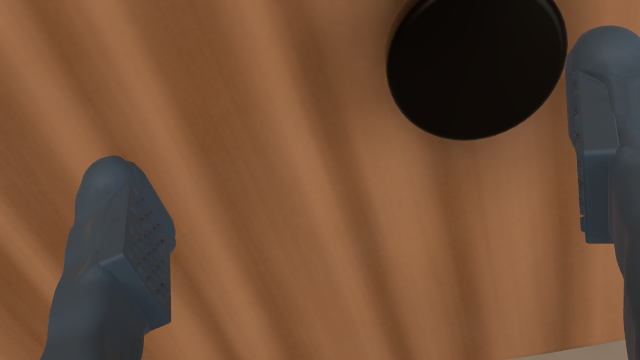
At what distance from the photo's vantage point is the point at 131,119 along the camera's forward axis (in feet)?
0.77

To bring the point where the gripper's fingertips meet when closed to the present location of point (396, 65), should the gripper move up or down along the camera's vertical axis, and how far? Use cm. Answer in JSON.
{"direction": "up", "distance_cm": 2.9}

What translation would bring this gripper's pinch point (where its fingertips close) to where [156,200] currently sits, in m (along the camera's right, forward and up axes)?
(-0.048, 0.004, -0.014)

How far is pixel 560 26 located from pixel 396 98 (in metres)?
0.06

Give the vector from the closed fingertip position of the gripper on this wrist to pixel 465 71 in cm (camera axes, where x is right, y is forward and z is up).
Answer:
(4.2, 4.7, 2.7)

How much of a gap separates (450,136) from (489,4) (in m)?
0.05

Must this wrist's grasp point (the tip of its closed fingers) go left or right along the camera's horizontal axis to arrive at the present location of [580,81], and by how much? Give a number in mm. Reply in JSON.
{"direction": "right", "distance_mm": 44}

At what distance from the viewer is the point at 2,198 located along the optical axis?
0.855 ft

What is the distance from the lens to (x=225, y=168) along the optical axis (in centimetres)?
24.9

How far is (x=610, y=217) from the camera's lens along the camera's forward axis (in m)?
0.10

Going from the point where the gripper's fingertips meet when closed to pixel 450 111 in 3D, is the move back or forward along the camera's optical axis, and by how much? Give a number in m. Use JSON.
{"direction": "forward", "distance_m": 0.056}

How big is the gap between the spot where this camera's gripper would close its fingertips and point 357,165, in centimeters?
11.3

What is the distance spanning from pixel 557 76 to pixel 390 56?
57 millimetres

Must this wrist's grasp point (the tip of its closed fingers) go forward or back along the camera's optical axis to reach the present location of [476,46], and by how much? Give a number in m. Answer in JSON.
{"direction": "forward", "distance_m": 0.042}

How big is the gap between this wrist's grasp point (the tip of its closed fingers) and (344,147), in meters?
0.11

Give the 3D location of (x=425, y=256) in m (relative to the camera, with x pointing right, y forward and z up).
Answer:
(0.054, 0.280, -0.039)

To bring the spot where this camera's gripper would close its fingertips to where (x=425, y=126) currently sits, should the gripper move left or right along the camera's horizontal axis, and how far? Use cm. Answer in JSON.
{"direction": "right", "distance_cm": 3.1}

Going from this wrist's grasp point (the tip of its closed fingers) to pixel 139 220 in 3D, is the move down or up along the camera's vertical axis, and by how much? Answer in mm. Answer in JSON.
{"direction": "down", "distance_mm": 18}

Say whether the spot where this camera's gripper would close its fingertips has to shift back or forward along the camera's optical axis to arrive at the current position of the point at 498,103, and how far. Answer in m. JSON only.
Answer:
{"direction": "forward", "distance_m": 0.054}

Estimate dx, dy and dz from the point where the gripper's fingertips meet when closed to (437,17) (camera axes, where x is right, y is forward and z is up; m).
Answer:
(0.030, 0.037, 0.042)
